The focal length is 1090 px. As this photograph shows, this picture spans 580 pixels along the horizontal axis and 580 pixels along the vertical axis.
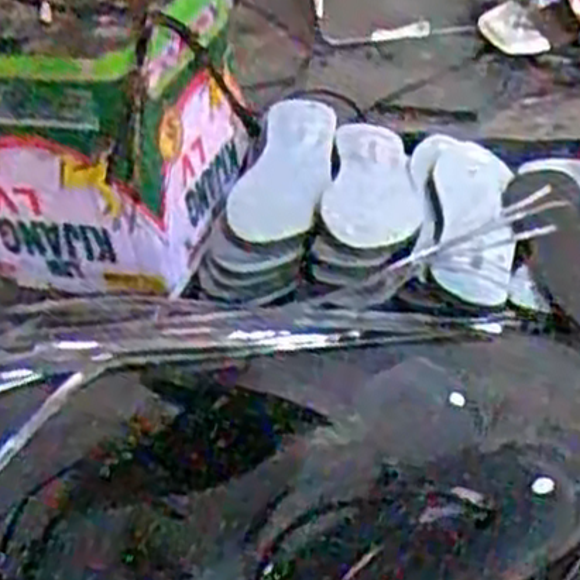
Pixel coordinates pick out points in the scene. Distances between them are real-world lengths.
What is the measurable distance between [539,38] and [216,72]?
1.523 feet

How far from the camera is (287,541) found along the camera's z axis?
62.2 centimetres

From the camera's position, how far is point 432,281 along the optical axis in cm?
92.6

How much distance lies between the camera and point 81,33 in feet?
2.96

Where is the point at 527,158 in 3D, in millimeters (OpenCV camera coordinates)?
(233, -129, 1059)

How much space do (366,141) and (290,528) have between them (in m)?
0.53

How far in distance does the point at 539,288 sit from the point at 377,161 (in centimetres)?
21.6

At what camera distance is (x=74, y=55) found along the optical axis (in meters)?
0.90

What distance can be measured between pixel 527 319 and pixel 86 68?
415 millimetres

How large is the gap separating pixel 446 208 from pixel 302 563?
1.439ft

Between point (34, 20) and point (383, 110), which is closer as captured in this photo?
point (34, 20)

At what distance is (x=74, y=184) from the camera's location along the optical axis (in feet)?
3.12

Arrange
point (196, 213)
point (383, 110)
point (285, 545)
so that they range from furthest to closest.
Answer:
point (383, 110) → point (196, 213) → point (285, 545)

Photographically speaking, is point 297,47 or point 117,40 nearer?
point 117,40

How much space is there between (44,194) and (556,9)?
2.140 ft

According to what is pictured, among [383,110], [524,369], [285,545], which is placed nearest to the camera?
[285,545]

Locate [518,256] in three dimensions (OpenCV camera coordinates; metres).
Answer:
(0.196, -0.029, 0.922)

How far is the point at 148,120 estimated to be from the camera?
94.7 cm

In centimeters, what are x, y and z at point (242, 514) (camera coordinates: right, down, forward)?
(-2.8, 13.4, 65.1)

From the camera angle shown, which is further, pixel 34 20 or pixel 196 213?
pixel 196 213

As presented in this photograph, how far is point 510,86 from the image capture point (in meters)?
1.22

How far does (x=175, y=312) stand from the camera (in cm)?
96.4

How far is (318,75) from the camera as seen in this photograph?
4.649 ft
